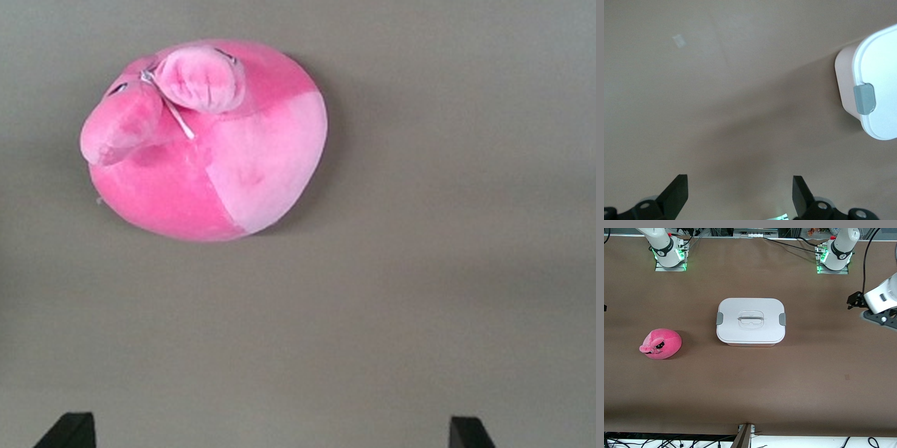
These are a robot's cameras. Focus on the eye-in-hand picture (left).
the toy located at (213, 140) camera depth: 40 cm
Distance (the spot at (199, 176), the toy located at (213, 140)): 3 cm
nearest pick (the spot at (199, 176), the spot at (421, 385)): The spot at (199, 176)
camera depth of the spot at (404, 111): 53 cm
range to the spot at (415, 362): 60 cm
